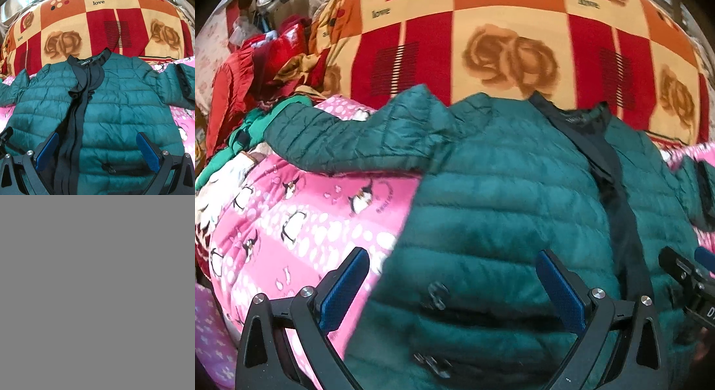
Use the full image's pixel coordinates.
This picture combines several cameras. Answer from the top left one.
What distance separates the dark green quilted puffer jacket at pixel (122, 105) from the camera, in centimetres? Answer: 18.9 cm.
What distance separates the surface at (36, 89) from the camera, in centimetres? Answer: 24.7 cm.
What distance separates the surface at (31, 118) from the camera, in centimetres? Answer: 17.6 cm.
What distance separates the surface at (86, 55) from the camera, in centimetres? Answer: 36.1 cm.
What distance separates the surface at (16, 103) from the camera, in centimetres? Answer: 22.4 cm.
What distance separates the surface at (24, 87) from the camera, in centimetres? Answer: 25.1 cm.
